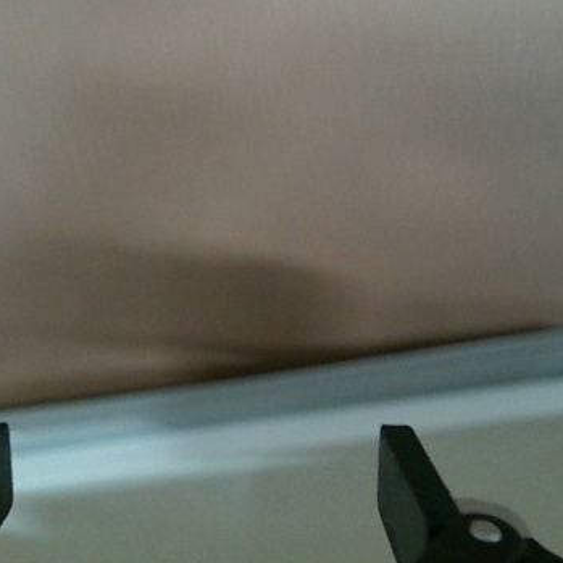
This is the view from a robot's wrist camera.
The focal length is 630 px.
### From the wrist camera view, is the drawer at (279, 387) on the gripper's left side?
Nope

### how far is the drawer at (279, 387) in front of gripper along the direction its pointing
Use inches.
~1.3 in

